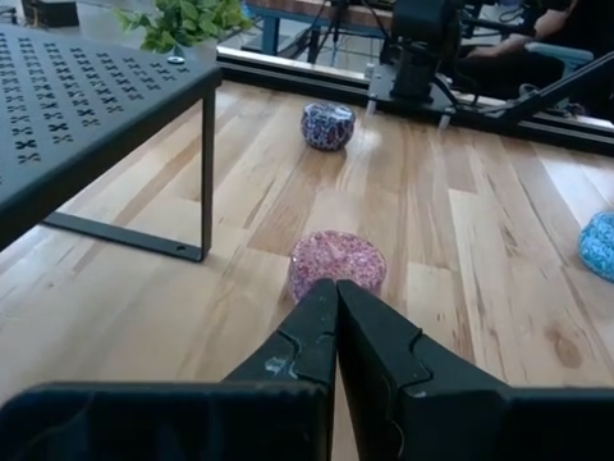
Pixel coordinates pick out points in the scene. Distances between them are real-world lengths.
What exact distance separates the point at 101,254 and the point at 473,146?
48.5 centimetres

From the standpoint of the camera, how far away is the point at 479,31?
1.718 metres

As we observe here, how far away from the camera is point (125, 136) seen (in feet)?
0.530

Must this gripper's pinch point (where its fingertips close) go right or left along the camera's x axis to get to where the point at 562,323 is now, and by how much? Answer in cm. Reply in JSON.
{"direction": "right", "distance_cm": 18.3}

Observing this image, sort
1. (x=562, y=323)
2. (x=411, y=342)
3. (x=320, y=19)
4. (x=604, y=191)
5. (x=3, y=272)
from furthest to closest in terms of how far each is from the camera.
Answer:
1. (x=320, y=19)
2. (x=604, y=191)
3. (x=562, y=323)
4. (x=3, y=272)
5. (x=411, y=342)

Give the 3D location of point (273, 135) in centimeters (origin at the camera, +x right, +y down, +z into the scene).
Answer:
(-4.2, -11.6, 50.5)

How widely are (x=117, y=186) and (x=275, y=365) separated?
353 mm

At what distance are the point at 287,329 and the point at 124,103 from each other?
0.481 ft

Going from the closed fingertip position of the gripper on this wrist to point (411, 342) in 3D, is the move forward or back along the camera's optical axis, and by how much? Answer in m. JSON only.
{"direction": "back", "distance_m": 0.039}

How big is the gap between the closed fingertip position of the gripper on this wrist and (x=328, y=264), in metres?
0.157

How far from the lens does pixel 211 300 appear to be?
278 mm

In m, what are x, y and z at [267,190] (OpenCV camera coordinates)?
(-0.038, -0.039, 0.402)

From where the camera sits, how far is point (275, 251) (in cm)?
33.0

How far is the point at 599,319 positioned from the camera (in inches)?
12.63

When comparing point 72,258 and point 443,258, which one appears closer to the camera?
point 72,258

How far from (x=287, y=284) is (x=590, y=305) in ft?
0.798

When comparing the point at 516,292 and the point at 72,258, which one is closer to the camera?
the point at 72,258

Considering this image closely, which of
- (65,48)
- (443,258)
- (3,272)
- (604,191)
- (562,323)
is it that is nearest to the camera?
(65,48)

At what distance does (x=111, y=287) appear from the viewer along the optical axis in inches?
10.78

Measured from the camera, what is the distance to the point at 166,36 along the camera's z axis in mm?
522

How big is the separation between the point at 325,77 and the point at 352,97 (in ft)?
0.224

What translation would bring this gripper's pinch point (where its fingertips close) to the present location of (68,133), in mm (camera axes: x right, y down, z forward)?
(-95, -56, 40)

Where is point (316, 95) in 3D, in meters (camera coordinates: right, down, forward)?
(0.014, -0.208, 0.641)

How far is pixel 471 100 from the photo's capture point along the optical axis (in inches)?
25.42

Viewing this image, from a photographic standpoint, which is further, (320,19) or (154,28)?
(320,19)

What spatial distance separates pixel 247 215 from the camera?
363 mm

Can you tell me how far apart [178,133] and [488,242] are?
34.6 centimetres
